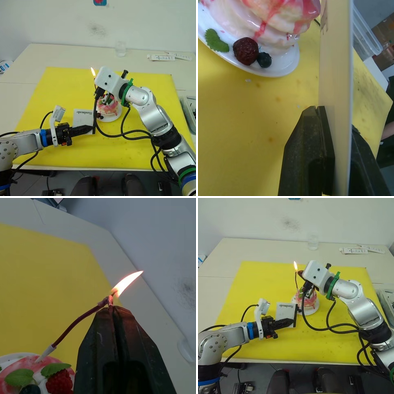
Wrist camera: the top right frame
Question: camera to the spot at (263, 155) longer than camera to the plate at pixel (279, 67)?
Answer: No.

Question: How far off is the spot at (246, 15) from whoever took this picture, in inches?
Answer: Looks like 4.7 inches.

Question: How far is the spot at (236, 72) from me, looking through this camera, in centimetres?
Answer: The depth is 14.0 centimetres.

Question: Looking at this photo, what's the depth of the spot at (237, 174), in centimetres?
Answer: Somewhere near 10.5 centimetres.

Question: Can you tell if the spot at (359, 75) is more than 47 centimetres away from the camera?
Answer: No.

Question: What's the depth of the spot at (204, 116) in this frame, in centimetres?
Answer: Somewhere near 10.7 centimetres.

